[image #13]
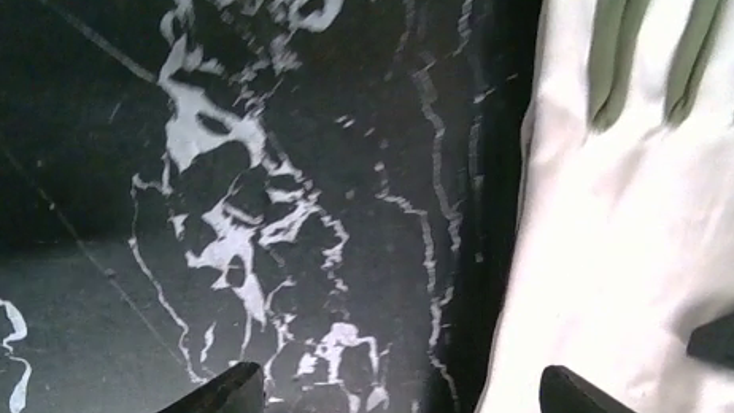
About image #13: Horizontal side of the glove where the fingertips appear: left
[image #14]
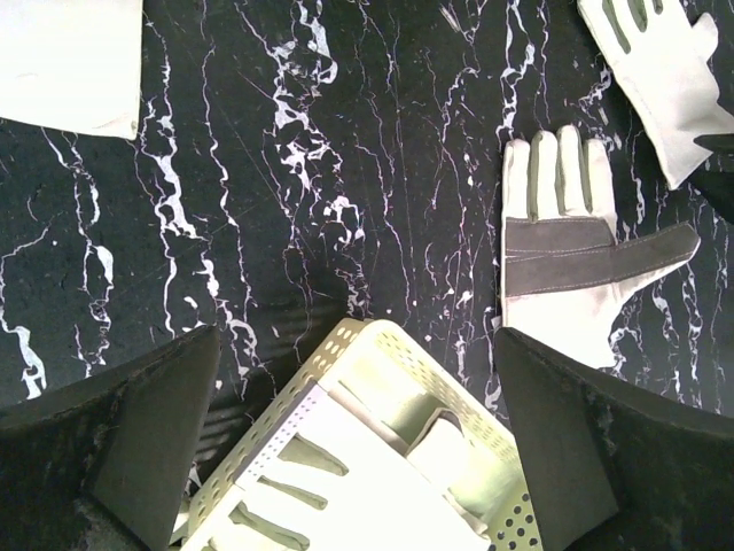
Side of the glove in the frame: right.
